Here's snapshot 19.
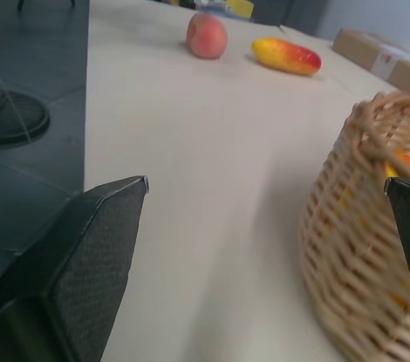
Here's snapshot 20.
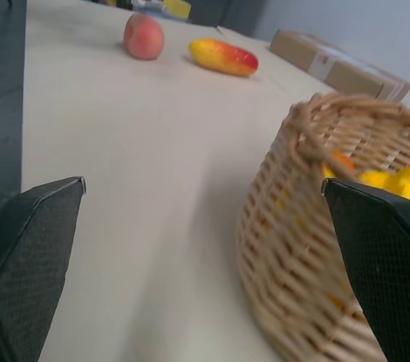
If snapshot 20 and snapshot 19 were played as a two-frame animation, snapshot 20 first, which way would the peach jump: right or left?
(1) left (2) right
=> 2
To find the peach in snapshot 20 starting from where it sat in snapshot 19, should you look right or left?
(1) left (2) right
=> 1
